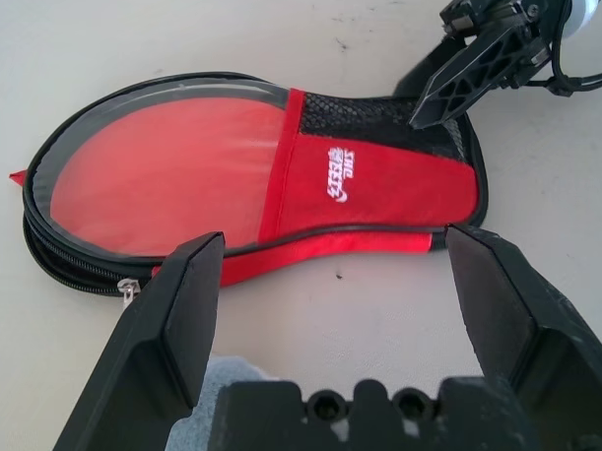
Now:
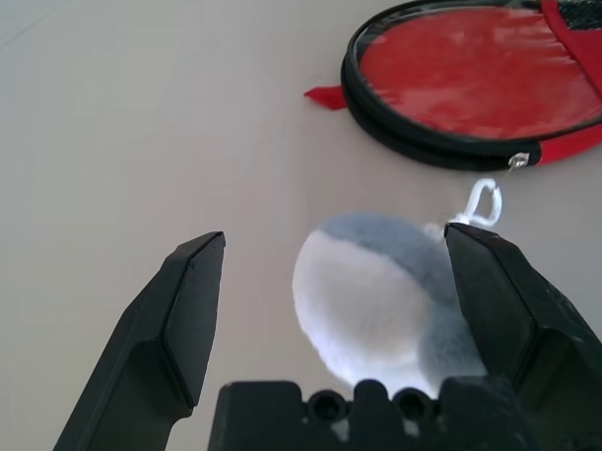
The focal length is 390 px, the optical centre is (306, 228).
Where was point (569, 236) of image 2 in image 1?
hidden
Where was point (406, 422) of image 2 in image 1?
on the gripper
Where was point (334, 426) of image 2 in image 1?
on the gripper
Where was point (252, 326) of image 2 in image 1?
hidden
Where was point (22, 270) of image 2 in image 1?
out of view
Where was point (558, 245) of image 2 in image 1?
hidden
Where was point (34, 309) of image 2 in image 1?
out of view
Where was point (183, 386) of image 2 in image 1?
on the gripper
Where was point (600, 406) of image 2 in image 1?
on the gripper
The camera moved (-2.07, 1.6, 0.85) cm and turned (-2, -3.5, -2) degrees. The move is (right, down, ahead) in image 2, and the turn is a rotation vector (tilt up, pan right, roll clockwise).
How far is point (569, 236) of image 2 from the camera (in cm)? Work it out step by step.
In image 1: hidden, so can't triangulate
Estimated depth ~ 21.6 cm
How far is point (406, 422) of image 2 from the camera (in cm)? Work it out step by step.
In image 1: it moves with the camera, so can't triangulate
Estimated depth ~ 6.1 cm
